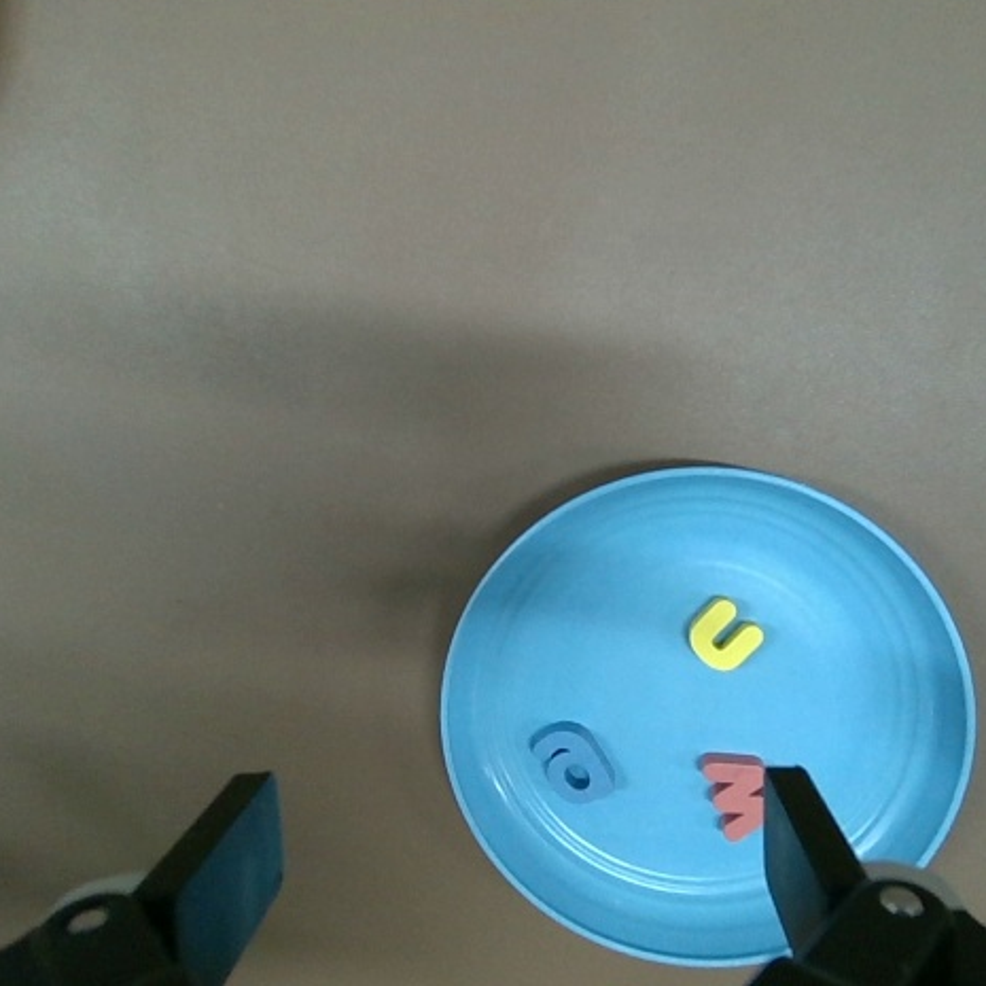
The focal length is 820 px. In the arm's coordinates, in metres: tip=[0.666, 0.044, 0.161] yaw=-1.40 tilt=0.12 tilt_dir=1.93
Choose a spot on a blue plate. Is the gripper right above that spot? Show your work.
Blue plate: at (584, 711)
Spot straight below the gripper: (590, 579)
Error right in the picture ~ -0.003 m
Error up in the picture ~ -0.055 m
Picture right, in the arm's axes = (cos(yaw), sin(yaw)) = (cos(-1.40), sin(-1.40)) = (0.170, -0.985)
Picture up, in the arm's axes = (-sin(yaw), cos(yaw)) = (0.985, 0.170)
Move = error right * picture right + error up * picture up = -0.003 * (0.170, -0.985) + (-0.055) * (0.985, 0.170) = (-0.055, -0.006) m
Target = tip + move = (0.666, 0.044) + (-0.055, -0.006) = (0.611, 0.038) m
Length of the move = sqrt((-0.055)**2 + (-0.006)**2) = 0.055 m
Lined up (within 0.02 m)? 0.055 >= 0.02, so no
